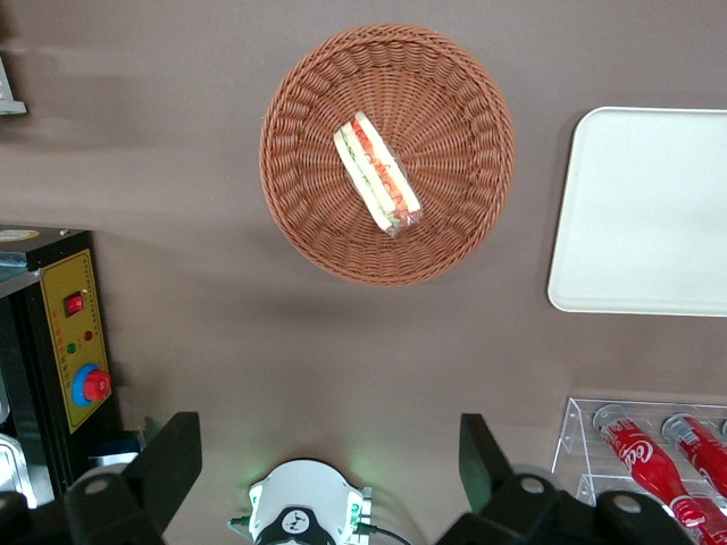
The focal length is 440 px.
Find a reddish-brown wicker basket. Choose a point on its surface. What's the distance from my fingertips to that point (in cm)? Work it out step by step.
Where the fingertips would meet: at (333, 419), depth ≈ 16.3 cm
Reddish-brown wicker basket: at (307, 216), depth ≈ 55.8 cm
Ahead = object depth − fingertip depth = 55.8 − 16.3 = 39.5 cm
Right of the fingertips ≈ -6.3 cm
Down from the fingertips ≈ -13.1 cm
Total distance = √(ahead² + right² + down²) = √(39.5² + (-6.3)² + (-13.1)²) = 42.1 cm
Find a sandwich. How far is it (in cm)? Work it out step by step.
Location: (377, 174)
Edges: (355, 186), (397, 161)
Apparent size = √((397 − 355)² + (186 − 161)²) = 49 px
Physical size ≈ 5.2 cm
Depth = focal length × physical size ÷ apparent size = 440 × 5.2 ÷ 49 = 46.7 cm
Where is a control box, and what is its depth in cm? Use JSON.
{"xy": [73, 340], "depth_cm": 56.3}
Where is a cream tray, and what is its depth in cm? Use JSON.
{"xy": [649, 216], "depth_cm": 56.8}
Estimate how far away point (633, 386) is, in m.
0.653
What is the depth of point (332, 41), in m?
0.460
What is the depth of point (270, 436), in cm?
70.2
